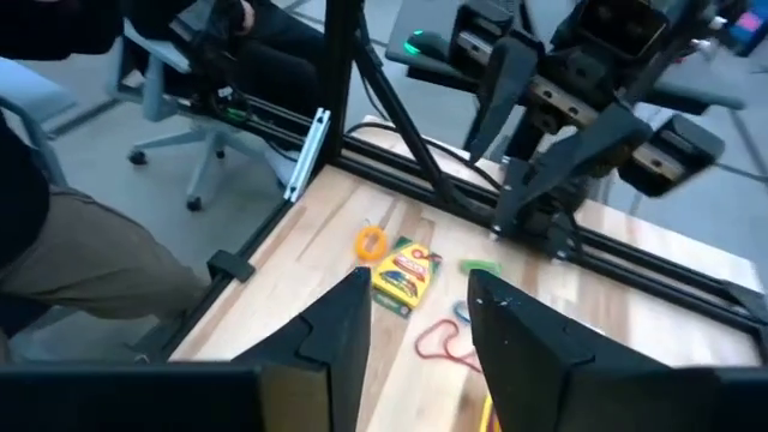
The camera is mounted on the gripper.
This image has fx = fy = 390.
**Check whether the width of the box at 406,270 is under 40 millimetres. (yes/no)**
no

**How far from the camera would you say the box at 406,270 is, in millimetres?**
Maybe 549 millimetres.

